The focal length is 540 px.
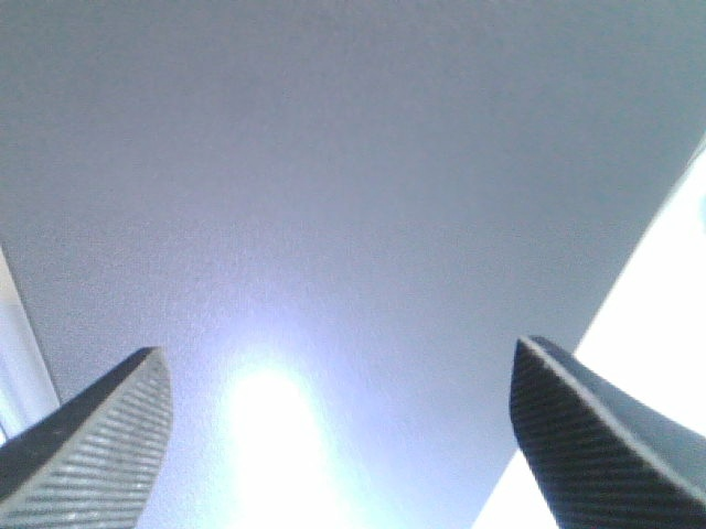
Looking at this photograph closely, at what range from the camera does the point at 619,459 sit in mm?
80

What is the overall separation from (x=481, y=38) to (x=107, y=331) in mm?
244

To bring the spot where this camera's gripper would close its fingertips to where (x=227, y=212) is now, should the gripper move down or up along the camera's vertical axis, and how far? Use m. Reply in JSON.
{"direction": "up", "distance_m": 0.045}

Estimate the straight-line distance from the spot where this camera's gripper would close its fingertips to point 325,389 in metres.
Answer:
0.246

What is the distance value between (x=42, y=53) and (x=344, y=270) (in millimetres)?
183

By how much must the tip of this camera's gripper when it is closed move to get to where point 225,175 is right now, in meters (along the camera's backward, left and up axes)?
(-0.155, 0.058, 0.063)

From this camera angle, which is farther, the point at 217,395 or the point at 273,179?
the point at 217,395

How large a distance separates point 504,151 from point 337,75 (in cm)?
10.6

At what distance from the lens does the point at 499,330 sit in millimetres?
368

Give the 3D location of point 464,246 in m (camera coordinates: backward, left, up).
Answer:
(-0.330, -0.076, -0.003)

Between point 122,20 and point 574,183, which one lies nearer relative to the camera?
point 122,20

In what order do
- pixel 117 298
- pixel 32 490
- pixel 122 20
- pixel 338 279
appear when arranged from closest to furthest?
pixel 32 490, pixel 122 20, pixel 117 298, pixel 338 279

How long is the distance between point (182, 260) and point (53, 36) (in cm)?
11.8

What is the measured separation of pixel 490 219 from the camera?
32.6 centimetres

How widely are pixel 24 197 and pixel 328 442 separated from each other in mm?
247

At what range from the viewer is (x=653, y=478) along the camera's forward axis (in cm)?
7.1

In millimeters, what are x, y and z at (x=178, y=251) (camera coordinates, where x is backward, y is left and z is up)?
(-285, 84, -6)

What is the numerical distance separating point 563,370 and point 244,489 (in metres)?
0.340

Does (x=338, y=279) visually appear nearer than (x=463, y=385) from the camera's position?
Yes

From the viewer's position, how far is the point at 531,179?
1.043ft

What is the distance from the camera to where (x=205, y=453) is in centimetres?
35.7

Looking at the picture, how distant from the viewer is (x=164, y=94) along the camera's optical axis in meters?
0.252

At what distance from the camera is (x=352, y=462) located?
0.397m

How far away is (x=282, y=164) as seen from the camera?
28.1 cm

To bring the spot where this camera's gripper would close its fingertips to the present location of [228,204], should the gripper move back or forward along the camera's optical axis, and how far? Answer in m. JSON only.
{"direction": "forward", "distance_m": 0.162}

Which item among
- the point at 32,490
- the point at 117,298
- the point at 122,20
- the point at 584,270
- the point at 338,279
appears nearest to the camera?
the point at 32,490

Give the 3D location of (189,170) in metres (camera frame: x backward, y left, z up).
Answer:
(-0.269, 0.075, 0.035)
